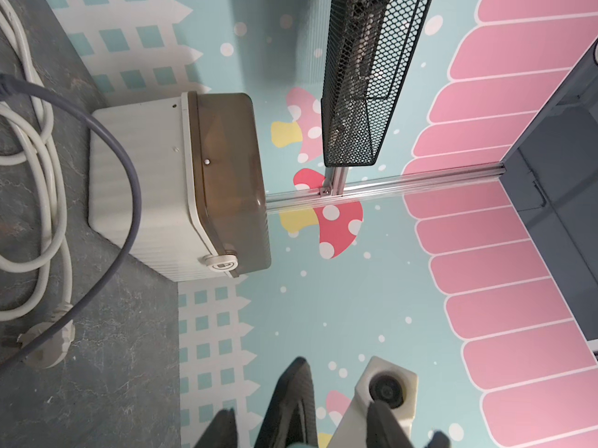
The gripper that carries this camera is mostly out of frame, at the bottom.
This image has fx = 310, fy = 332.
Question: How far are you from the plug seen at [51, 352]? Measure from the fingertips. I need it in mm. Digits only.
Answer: 256

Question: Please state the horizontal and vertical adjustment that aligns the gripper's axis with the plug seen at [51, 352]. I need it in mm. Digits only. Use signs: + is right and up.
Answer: [-200, -95]

